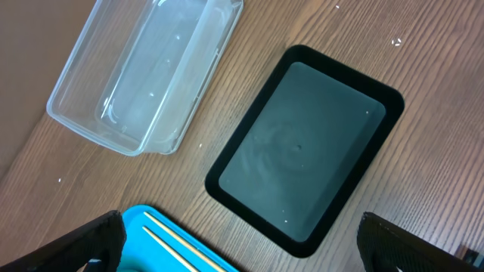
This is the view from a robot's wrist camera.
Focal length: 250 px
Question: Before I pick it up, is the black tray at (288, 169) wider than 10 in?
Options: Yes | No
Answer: No

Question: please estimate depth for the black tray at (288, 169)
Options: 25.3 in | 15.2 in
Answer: 15.2 in

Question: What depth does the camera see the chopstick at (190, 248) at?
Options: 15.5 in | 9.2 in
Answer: 15.5 in

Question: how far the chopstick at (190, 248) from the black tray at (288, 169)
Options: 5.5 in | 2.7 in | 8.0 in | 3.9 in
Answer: 8.0 in

